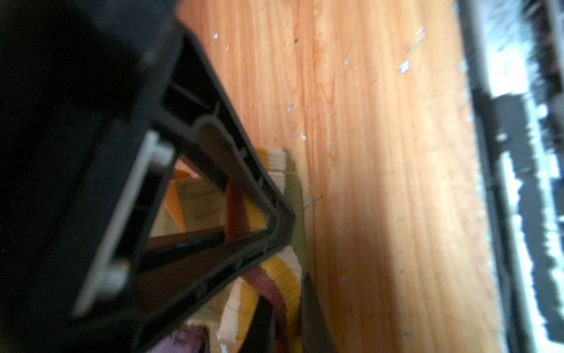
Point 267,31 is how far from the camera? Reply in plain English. It's 131 mm away.
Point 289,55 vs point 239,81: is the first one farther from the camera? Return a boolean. False
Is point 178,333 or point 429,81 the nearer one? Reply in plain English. Point 429,81 is nearer the lens.
